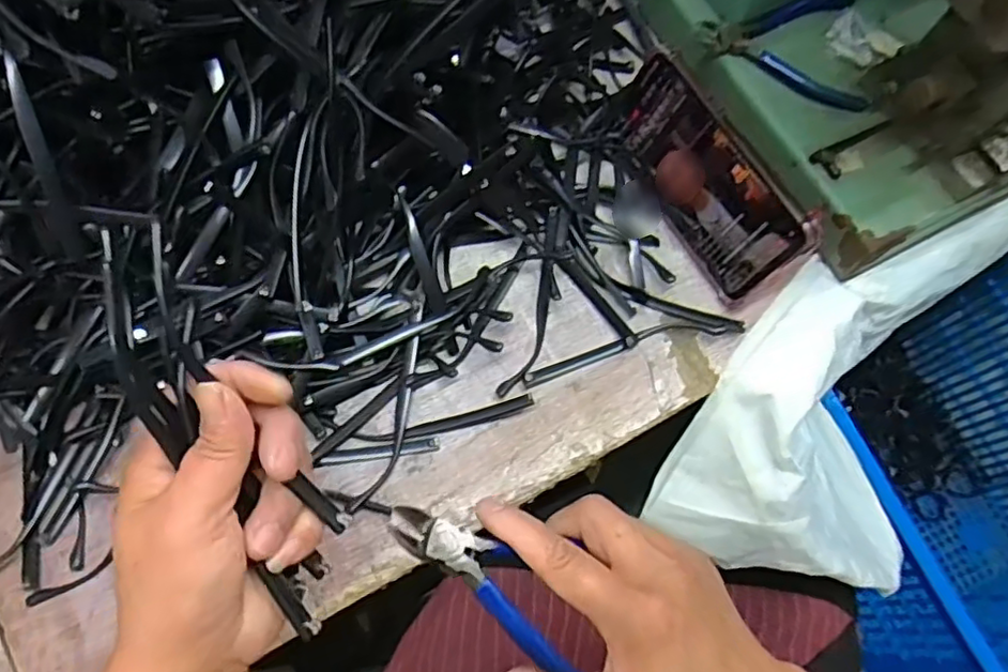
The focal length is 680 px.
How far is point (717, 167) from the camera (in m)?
0.442
